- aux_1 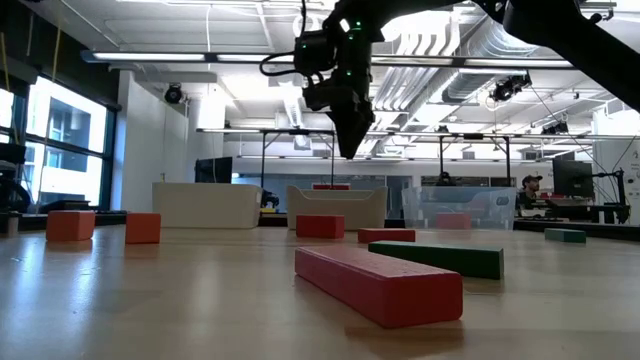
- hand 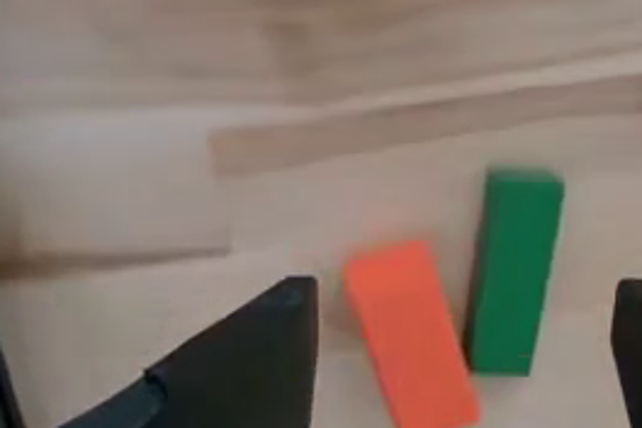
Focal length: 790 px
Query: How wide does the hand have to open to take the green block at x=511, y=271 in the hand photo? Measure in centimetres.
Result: 2.7
